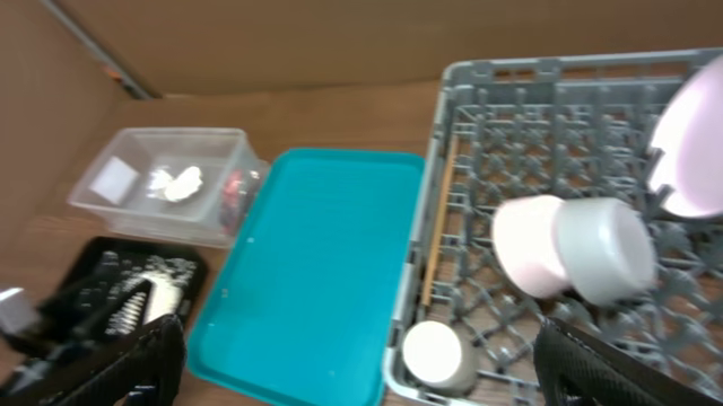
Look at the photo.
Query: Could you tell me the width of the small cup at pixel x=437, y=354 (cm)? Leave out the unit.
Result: 5.6
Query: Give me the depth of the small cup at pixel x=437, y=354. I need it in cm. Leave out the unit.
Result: 34.9
